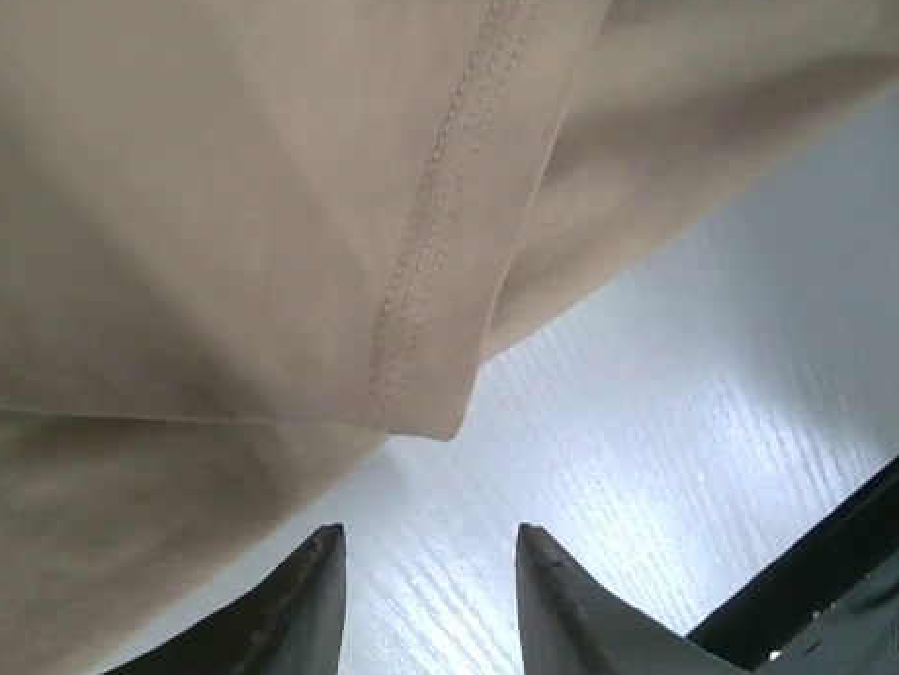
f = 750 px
- Current distance from fingertips to the tan cloth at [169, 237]? Reply in plain English.
- From the fingertips, the distance to the tan cloth comes to 7 centimeters.
